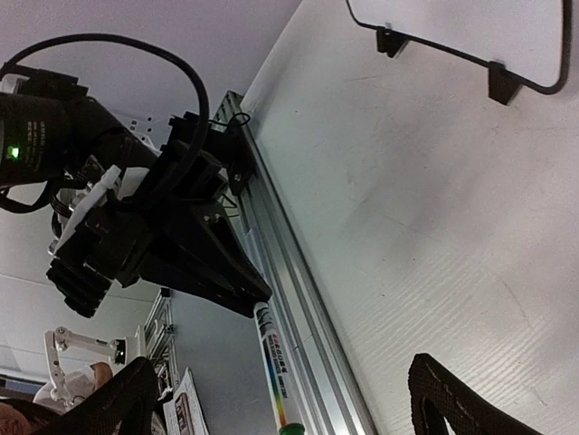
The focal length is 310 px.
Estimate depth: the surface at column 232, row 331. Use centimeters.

~48.0 cm

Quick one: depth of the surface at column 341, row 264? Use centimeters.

~33.0 cm

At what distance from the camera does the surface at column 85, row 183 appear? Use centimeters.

~18.1 cm

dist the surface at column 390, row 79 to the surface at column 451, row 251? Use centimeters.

~20.8 cm

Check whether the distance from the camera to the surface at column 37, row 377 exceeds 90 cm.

Yes

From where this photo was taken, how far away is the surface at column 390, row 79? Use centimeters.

~31.9 cm

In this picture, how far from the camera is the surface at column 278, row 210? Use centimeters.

~44.6 cm

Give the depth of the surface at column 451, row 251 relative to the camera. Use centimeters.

~22.6 cm

